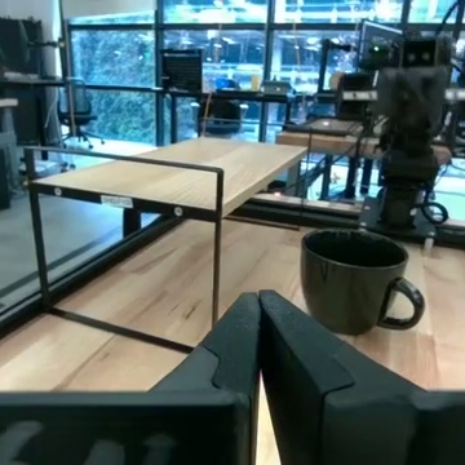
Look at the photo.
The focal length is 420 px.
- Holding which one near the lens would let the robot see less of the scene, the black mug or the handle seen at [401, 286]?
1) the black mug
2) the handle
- 1
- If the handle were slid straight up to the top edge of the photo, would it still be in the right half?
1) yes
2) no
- 1
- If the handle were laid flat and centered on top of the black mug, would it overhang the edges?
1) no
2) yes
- 1
